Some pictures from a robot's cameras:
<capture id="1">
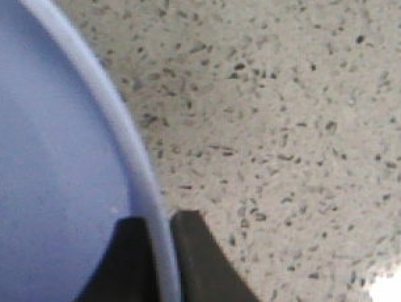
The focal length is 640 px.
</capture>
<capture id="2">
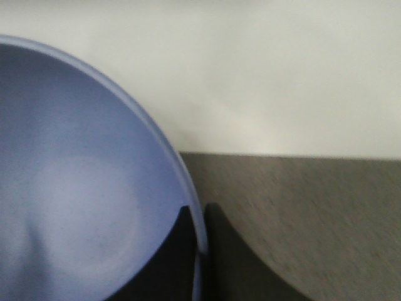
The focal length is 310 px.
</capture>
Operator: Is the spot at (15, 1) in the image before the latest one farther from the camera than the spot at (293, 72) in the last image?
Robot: No.
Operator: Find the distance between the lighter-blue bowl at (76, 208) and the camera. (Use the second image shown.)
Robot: Roughly 16.3 centimetres.
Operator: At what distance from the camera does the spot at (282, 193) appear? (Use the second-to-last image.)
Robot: Roughly 17.9 centimetres.
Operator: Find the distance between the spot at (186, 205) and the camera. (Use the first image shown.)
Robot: Roughly 17.6 centimetres.
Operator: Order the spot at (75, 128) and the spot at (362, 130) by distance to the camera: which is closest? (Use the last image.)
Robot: The spot at (75, 128).
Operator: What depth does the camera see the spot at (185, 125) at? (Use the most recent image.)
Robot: Roughly 44.4 centimetres.
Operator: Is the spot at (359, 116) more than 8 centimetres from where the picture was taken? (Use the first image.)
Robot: Yes.
